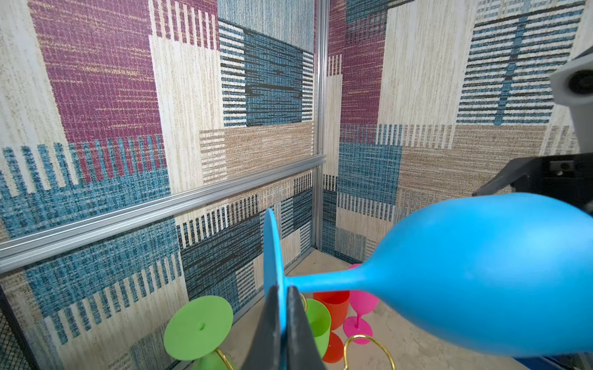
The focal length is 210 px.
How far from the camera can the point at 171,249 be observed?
1.501 ft

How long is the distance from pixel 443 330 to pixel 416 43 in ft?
2.266

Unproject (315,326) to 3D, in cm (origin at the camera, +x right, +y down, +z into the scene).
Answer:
(4.0, 28.8, 46.3)

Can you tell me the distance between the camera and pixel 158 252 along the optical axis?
0.435 m

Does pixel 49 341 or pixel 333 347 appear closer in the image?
pixel 49 341

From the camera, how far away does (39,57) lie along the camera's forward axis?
0.248 m

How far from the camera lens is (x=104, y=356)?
386mm

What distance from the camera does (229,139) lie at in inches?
20.25

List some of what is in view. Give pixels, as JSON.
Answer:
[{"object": "blue wine glass", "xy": [482, 282]}]

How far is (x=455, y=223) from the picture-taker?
0.380 ft

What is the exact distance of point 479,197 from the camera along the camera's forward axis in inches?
5.29

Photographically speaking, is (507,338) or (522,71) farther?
(522,71)

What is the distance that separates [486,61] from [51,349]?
1021 millimetres

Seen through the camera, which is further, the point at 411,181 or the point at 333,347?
the point at 411,181

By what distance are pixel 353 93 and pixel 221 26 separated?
1.506 ft

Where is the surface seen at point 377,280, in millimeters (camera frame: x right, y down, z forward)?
(44, 49, 118)

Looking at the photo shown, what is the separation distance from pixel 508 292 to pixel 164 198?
0.487 metres

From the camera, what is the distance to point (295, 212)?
82.9cm
